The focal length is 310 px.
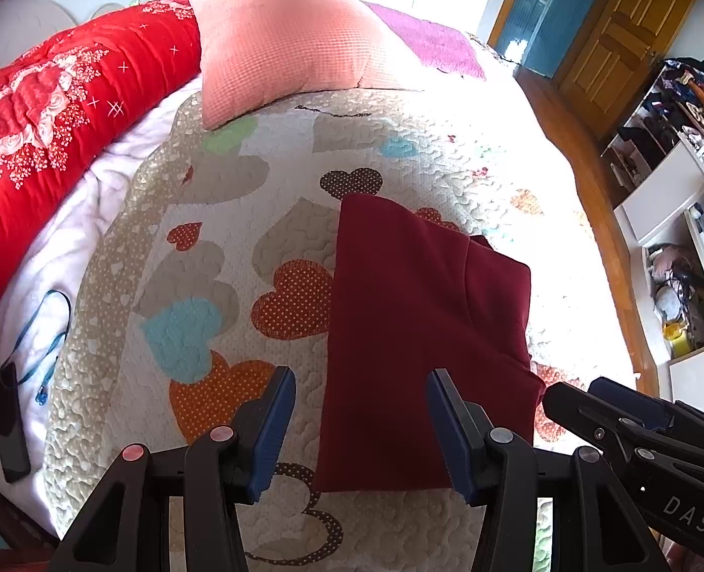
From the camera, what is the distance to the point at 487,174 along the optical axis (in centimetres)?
42.2

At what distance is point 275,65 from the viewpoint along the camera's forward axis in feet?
1.208

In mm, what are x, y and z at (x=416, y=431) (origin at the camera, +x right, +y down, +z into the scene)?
(49, 110, 216)

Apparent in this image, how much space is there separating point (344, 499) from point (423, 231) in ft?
0.855

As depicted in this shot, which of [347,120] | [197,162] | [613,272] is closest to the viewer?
[197,162]

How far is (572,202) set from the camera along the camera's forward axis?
43.5cm

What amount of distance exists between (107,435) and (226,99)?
454 millimetres

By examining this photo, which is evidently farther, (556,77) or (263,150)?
(556,77)

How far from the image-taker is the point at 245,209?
0.354 metres

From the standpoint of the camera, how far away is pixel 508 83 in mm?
626

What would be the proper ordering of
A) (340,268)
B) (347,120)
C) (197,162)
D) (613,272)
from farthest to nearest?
(613,272) > (347,120) > (197,162) > (340,268)

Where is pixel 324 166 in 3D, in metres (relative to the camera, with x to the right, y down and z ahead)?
(-0.037, -0.159, 0.394)

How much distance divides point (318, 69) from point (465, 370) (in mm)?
468

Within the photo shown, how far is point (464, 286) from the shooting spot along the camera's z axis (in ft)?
0.890

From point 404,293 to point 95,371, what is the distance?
334 millimetres

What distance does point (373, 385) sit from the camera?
0.231 m

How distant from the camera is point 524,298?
261mm

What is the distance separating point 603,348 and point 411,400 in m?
0.308

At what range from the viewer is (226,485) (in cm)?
6.2

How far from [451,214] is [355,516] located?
358 mm

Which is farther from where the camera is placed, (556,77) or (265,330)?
(556,77)

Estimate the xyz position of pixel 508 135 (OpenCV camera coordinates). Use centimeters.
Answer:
(29.3, -28.9, 48.8)

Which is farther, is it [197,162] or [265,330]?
[197,162]
